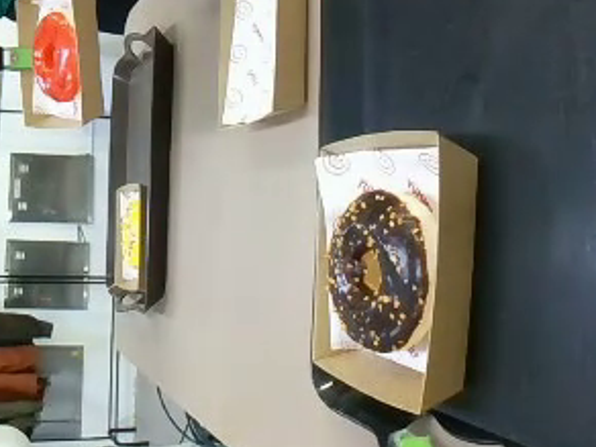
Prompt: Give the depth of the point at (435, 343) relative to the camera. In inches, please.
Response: I'd estimate 14.9 in.

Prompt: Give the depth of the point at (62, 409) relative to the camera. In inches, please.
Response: I'd estimate 161.5 in.

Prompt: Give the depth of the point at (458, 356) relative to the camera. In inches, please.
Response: I'd estimate 15.2 in.

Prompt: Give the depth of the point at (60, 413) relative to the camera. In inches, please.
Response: I'd estimate 161.5 in.

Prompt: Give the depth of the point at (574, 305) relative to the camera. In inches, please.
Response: I'd estimate 12.8 in.

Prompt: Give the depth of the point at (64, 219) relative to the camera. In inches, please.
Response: I'd estimate 159.5 in.

